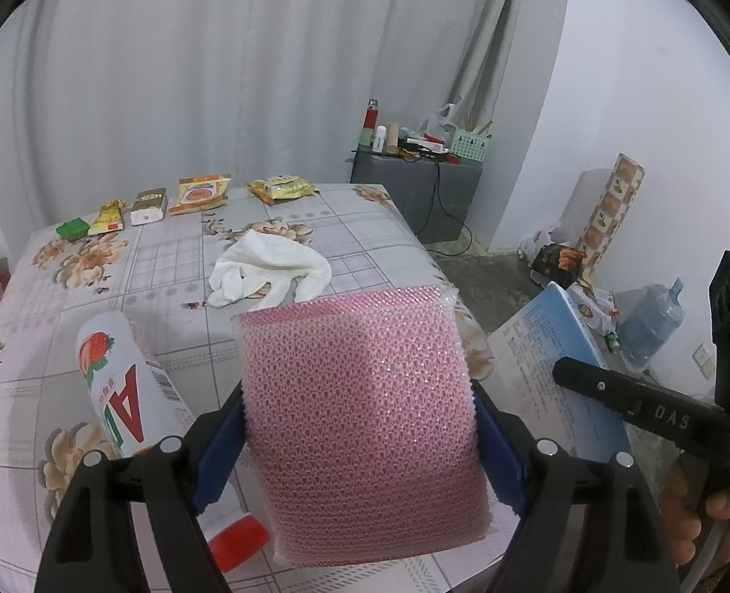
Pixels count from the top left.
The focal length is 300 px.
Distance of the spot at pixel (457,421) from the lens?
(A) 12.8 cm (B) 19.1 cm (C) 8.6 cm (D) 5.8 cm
(C) 8.6 cm
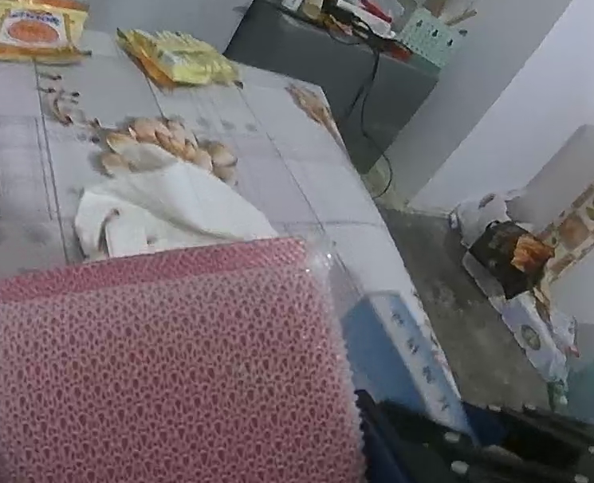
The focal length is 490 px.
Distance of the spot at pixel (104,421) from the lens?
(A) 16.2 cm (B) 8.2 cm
(B) 8.2 cm
